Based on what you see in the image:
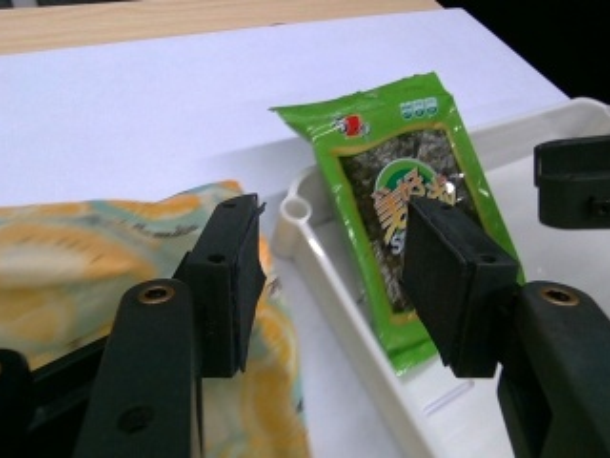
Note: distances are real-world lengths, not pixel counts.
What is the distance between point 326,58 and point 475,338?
1.127ft

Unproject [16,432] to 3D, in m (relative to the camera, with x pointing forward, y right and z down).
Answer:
(0.057, -0.041, 0.029)

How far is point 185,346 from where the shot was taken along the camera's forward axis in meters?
0.063

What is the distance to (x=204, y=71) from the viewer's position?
0.319 m

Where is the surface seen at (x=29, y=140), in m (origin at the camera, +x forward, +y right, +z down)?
(0.246, -0.166, -0.053)

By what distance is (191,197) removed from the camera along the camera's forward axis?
217 mm

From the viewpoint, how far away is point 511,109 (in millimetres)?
386

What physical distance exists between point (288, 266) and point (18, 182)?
158 millimetres

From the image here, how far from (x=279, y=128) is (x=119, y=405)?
10.47 inches

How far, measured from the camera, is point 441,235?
0.073 m

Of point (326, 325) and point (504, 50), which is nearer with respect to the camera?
point (326, 325)

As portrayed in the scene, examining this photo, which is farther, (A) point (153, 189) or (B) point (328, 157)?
(A) point (153, 189)

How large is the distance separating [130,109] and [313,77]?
0.150m

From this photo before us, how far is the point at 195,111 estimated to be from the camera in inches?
11.49

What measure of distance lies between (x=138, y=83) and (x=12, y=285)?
0.185 metres

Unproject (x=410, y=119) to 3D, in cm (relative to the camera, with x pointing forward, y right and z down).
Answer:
(23.7, 6.1, -6.3)

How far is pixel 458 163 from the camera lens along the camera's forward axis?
24.5 centimetres

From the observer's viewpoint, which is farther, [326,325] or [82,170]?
[82,170]

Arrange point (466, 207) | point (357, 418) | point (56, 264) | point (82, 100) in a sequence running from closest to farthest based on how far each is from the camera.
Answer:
point (56, 264), point (357, 418), point (466, 207), point (82, 100)

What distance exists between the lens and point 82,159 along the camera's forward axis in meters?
0.247

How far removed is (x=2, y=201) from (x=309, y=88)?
0.226 m

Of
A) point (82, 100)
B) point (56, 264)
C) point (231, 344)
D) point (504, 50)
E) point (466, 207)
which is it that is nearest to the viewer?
point (231, 344)

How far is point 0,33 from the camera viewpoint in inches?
12.45
